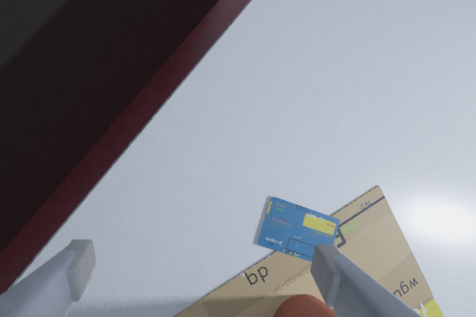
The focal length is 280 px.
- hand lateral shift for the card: 3.9 inches right.
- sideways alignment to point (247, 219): 1.7 inches right.
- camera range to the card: 11.8 inches.
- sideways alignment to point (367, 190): 7.4 inches right.
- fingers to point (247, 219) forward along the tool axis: 6.5 inches.
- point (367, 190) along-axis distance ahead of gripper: 7.9 inches.
